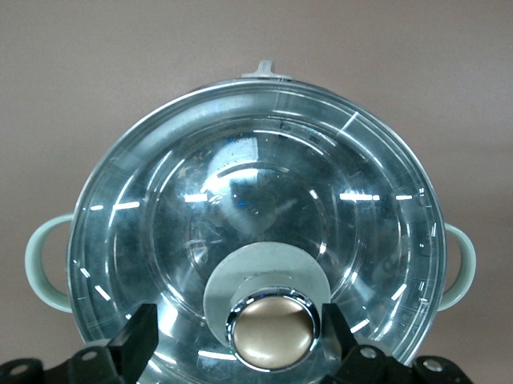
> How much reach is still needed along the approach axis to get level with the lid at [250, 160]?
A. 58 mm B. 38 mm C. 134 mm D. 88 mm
B
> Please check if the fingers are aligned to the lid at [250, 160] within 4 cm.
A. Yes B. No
B
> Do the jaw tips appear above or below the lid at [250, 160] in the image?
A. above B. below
B
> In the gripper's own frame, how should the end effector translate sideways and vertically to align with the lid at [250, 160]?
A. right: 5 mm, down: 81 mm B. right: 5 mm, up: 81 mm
B
